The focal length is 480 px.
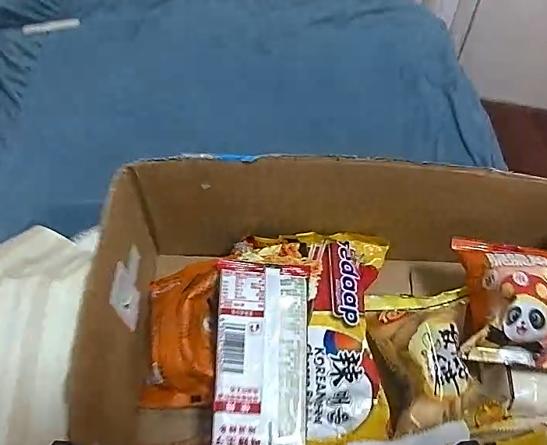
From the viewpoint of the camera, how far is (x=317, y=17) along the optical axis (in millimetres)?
1419

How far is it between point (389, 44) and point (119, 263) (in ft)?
4.305

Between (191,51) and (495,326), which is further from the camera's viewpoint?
(191,51)

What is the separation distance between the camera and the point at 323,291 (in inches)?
12.21

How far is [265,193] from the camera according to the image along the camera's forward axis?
30.9 centimetres

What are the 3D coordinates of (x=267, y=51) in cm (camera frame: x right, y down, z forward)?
(-1.3, -48.5, 129.5)

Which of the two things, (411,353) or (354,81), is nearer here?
(411,353)

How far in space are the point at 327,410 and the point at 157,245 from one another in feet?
0.564

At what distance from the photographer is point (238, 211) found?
0.322 meters

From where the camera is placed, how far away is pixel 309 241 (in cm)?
33.4

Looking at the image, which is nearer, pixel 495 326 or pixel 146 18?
pixel 495 326

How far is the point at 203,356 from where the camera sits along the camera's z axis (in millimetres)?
285

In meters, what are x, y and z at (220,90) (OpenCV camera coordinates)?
(-0.130, -0.337, 1.172)

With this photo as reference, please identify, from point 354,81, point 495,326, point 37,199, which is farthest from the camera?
point 354,81

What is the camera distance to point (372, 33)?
139.5cm

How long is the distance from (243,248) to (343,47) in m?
1.163

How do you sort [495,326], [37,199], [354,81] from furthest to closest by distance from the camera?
[354,81] → [37,199] → [495,326]

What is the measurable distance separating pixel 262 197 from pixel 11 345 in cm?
20.6

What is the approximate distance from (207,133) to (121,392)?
86.2 cm

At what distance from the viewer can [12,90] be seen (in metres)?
1.091

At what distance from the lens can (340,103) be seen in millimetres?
1181

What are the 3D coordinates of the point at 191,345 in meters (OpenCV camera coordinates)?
(-0.051, 0.076, 0.287)

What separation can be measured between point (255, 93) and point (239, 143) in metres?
0.191
